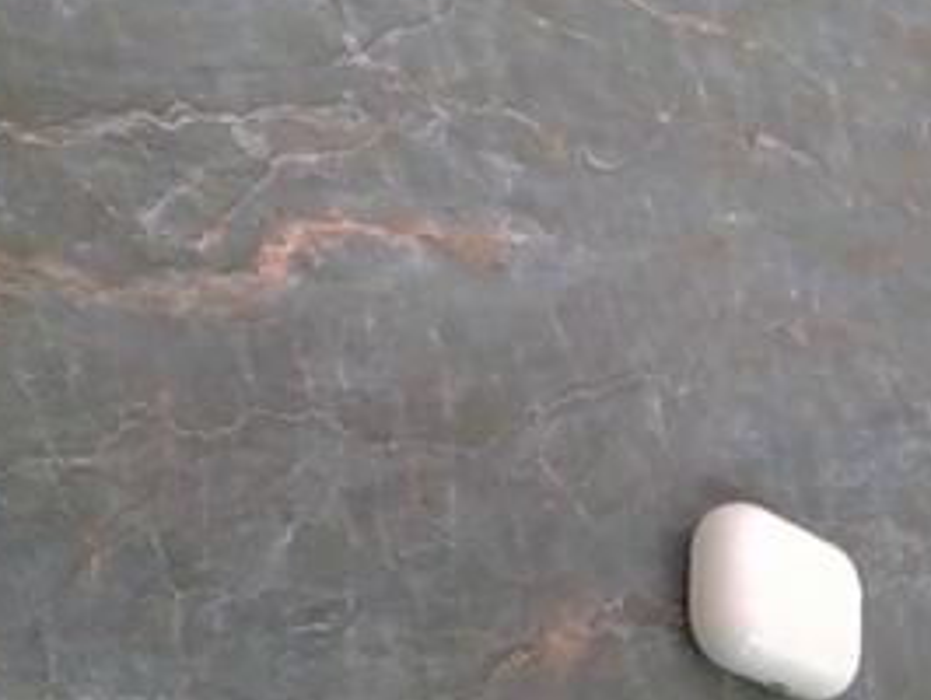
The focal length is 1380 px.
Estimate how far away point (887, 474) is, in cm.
44.6
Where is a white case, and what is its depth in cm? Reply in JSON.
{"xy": [775, 600], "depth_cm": 35.2}
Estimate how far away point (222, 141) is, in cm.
30.3
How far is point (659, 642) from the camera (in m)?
0.349
